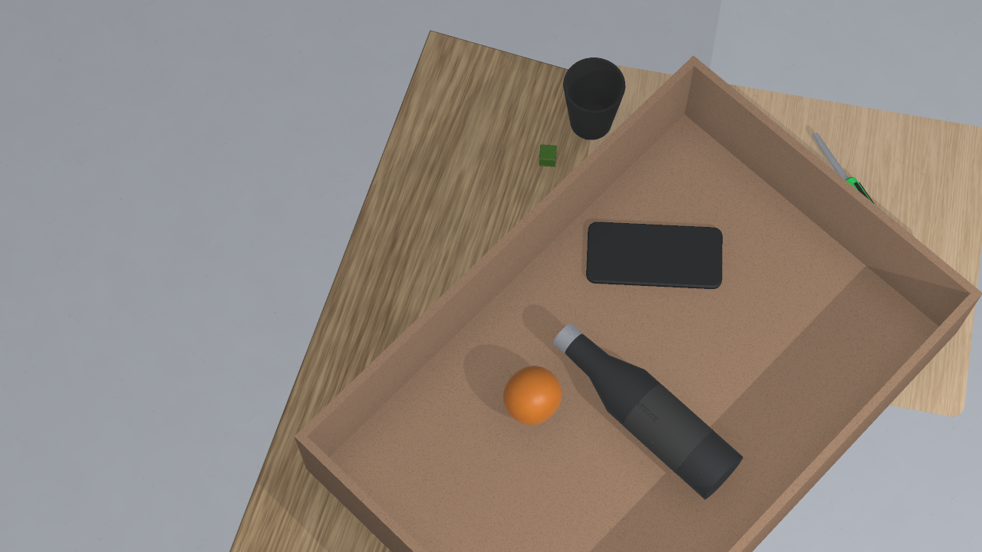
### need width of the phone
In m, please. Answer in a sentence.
From the image, the width of the phone is estimated at 0.07 m.

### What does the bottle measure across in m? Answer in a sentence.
Measured across, the bottle comes to 0.06 m.

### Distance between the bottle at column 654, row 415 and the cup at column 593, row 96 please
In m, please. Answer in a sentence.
The segment joining the bottle at column 654, row 415 and the cup at column 593, row 96 has a length of 0.40 m.

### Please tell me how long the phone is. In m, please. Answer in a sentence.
Along its longest axis, the phone measures 0.15 m.

